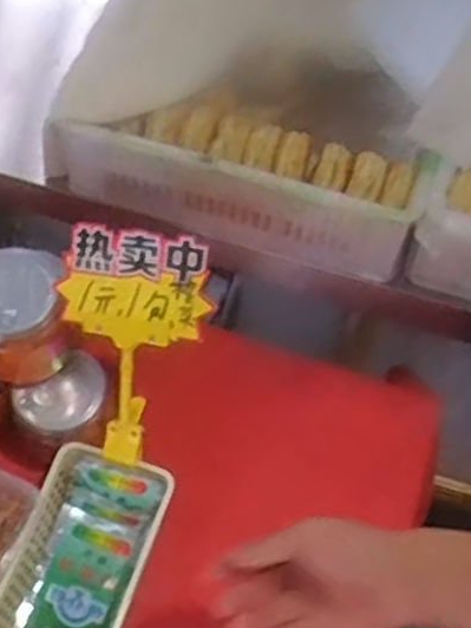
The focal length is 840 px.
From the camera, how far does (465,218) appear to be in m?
0.855

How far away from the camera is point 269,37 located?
3.439 ft

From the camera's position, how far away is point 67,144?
3.159 feet

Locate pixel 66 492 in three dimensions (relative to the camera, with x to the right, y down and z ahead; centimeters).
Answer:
(-17.5, 18.5, 85.2)

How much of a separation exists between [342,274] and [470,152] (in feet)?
0.927

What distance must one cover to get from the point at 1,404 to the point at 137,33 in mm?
484

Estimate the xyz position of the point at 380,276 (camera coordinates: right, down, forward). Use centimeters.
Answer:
(16.4, -4.1, 96.7)

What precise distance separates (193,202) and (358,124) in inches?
10.75

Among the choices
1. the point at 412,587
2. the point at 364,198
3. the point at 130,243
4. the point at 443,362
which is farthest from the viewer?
the point at 443,362

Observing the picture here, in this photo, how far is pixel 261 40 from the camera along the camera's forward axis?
1.056 m

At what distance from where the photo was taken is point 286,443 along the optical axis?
1.008m

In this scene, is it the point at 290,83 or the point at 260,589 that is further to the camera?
the point at 290,83

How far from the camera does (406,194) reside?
902mm

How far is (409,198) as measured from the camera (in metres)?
0.899

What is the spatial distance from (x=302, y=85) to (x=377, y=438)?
0.454 m

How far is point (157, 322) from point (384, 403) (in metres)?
0.329

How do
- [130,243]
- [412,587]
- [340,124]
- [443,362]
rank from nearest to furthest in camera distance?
1. [412,587]
2. [130,243]
3. [340,124]
4. [443,362]

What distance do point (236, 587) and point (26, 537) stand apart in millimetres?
303

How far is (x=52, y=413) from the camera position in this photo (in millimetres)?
874

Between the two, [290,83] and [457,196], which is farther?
[290,83]

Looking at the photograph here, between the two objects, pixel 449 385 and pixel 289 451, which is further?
pixel 449 385

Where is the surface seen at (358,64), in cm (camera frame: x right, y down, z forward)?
(14.5, -29.5, 102.8)

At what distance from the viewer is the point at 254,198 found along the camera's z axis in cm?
91.8
